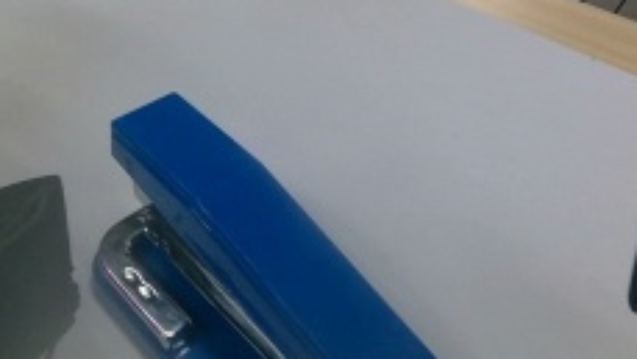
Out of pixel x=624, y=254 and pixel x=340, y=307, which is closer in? pixel x=340, y=307
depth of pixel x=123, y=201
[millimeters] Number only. 222
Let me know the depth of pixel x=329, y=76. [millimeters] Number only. 287
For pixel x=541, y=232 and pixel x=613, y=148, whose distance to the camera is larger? pixel x=613, y=148
